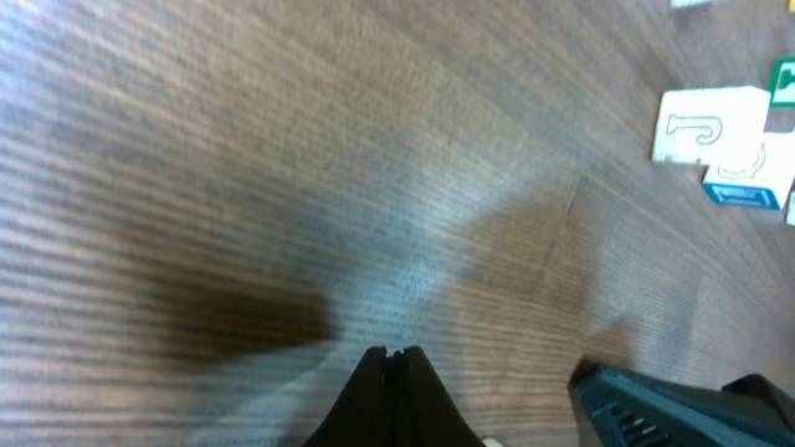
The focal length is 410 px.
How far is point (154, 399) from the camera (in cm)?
8.1
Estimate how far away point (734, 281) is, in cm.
29.5
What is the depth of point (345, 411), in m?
0.063
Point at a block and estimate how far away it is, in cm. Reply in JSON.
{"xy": [711, 122], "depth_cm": 15.8}
